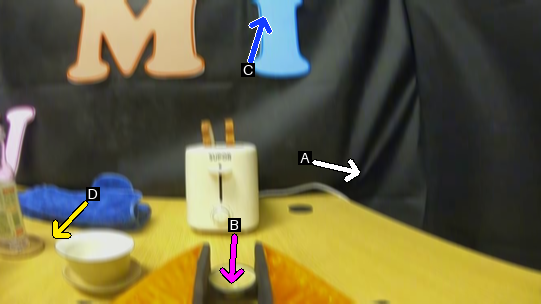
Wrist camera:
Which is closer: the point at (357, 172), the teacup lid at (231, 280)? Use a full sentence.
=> The point at (357, 172) and the teacup lid at (231, 280) differ in depth, and the closer of them is the teacup lid at (231, 280).
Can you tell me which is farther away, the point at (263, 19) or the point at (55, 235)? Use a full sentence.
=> Depth comparison of the point at (263, 19) and the point at (55, 235): the farther is the point at (263, 19).
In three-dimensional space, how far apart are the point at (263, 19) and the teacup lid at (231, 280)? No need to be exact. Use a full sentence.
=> A string stretched from the point at (263, 19) to the teacup lid at (231, 280) would measure 72 cm.
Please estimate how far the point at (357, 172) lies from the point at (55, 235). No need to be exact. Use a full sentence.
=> distance from the point at (357, 172) to the point at (55, 235) is roughly 73 cm
